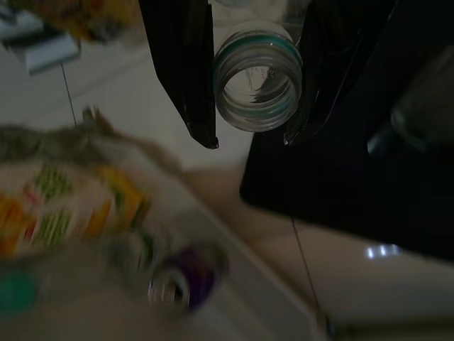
For a 20 centimetres opening, is the purple drink can at (186, 277) narrow enough?
A: Yes
B: No
=> A
Depth estimate for the purple drink can at (186, 277), please.
A: 30.5 centimetres
B: 9.8 centimetres
C: 5.5 centimetres
D: 17.3 centimetres
=> A
